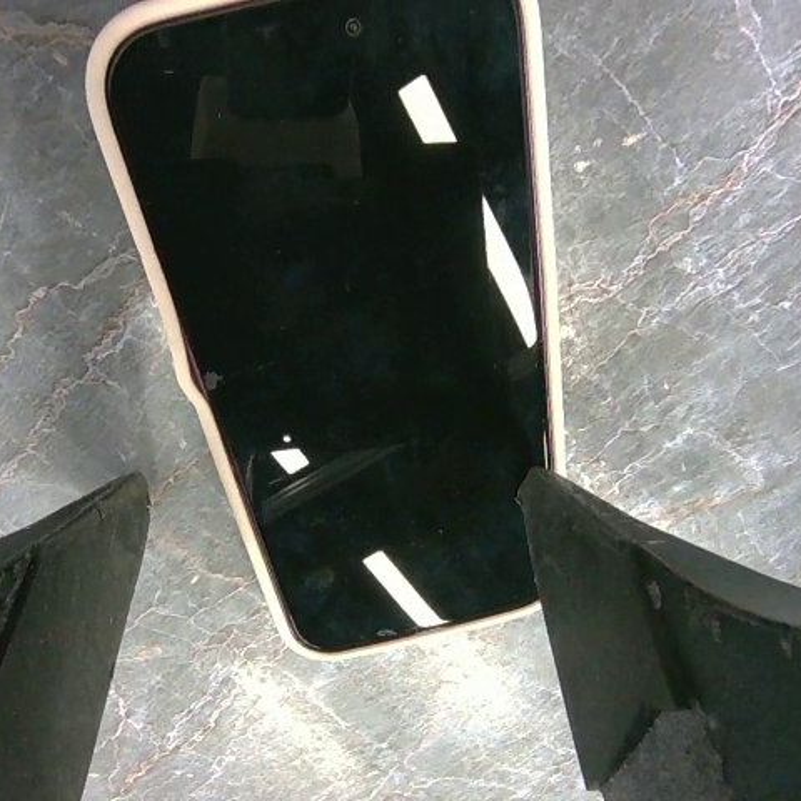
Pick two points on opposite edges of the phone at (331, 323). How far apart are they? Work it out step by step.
Physical size ≈ 7.8 cm
Edge pixels: (167, 333), (555, 310)
Apparent size = sqrt((555 - 167)^2 + (333 - 310)^2) = 389 px
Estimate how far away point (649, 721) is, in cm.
8.9
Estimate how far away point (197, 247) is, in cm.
11.8
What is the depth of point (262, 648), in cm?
18.4
